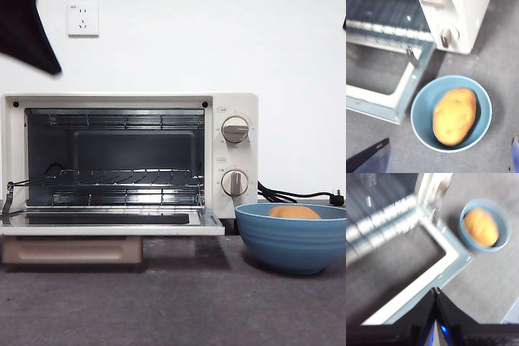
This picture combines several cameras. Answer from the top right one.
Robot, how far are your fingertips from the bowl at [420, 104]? About 0.205 meters
